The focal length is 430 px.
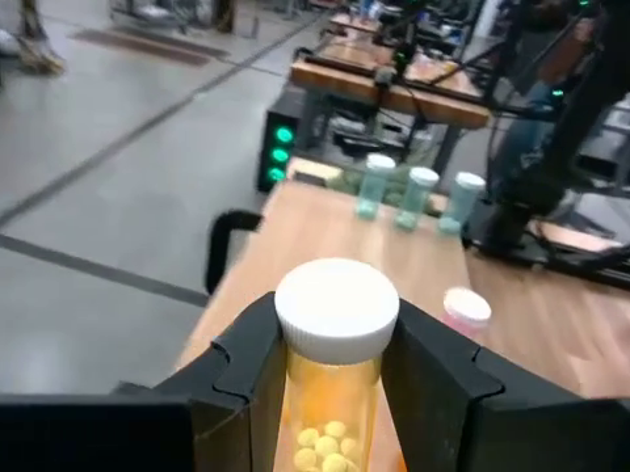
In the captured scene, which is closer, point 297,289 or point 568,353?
point 297,289

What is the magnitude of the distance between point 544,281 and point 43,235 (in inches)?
73.49

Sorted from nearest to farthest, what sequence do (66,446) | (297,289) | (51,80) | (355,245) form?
1. (66,446)
2. (297,289)
3. (355,245)
4. (51,80)

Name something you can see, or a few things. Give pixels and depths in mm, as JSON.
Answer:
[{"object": "white cap", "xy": [336, 308], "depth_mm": 88}]

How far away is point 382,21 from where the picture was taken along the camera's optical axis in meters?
2.09

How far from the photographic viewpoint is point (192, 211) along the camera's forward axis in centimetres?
215.0

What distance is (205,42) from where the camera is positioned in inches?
196.53

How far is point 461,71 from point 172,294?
1674 millimetres

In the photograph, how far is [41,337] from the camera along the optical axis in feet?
4.45

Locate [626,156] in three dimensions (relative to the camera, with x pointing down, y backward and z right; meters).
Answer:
(-0.420, -2.293, 1.648)

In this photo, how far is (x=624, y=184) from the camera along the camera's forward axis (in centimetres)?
230.5

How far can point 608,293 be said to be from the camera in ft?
2.31

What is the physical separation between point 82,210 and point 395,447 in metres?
2.09

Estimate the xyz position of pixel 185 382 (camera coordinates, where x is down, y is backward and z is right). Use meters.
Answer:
(0.021, -0.060, -0.019)

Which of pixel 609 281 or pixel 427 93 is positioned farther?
pixel 427 93

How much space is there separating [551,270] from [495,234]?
0.11 metres

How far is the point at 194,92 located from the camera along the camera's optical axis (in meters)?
3.59

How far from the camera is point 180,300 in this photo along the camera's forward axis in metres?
1.62
